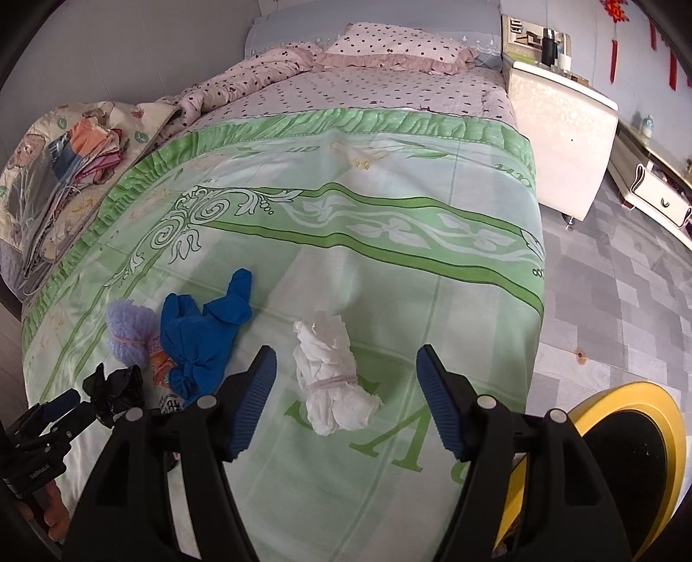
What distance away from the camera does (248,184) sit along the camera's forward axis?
38.8 cm

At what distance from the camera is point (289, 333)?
8.26 inches

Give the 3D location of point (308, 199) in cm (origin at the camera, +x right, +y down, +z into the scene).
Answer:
(-4.9, -10.3, 32.4)

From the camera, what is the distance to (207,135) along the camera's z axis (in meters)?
0.623

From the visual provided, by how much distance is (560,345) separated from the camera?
0.581 metres

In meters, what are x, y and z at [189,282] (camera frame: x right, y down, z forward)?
(-0.185, 0.002, 0.273)

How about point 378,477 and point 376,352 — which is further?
point 376,352

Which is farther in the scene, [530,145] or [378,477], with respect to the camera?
[530,145]

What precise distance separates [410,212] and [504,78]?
113.0 cm

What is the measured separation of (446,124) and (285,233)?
37.3 cm

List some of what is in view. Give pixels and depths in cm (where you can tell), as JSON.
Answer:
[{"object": "bin", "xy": [640, 432]}, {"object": "tissue", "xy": [333, 381], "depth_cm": 14.8}]

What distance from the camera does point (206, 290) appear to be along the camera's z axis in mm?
260

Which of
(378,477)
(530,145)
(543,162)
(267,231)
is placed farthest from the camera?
(543,162)

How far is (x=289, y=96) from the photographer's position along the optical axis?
0.808m

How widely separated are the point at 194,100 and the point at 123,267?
3.147 ft

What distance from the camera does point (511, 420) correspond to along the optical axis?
0.062 meters

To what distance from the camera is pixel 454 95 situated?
1.951ft

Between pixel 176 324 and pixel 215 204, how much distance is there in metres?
0.245
